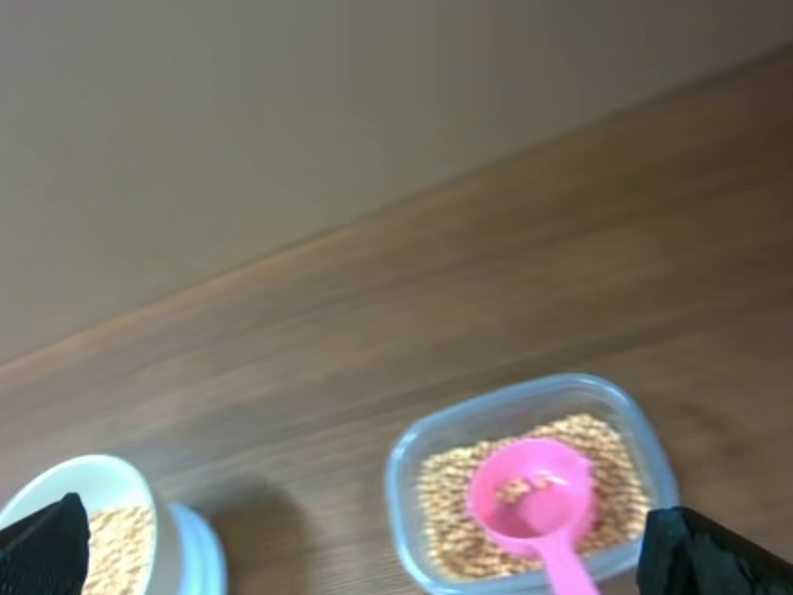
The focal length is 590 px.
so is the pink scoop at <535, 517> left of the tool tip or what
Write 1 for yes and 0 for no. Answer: 0
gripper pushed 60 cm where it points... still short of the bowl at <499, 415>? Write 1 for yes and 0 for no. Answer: 0
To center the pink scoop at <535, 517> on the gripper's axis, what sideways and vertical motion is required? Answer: right 10 cm, down 20 cm
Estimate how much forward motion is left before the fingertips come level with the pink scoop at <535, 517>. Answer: 21 cm
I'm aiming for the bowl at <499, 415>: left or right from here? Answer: right
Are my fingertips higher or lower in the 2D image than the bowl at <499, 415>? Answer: lower
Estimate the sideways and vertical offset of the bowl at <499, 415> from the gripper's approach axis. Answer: right 8 cm, down 15 cm
